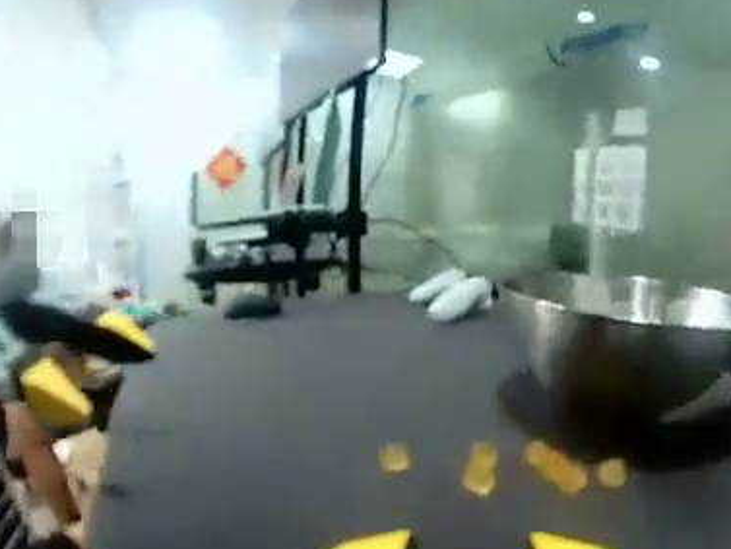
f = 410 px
1. How far off is the point at 177,94 from the point at 194,419?
1: 635.1 centimeters 2: 171.9 centimeters 3: 410.8 centimeters 4: 265.7 centimeters
3
2. depth check: the point at 177,94 beyond the point at 468,379?
1: No 2: Yes
2
3. From the camera, how far is the point at 194,419?
1: 9.8 centimeters 2: 5.9 centimeters 3: 16.4 centimeters 4: 27.4 centimeters
4
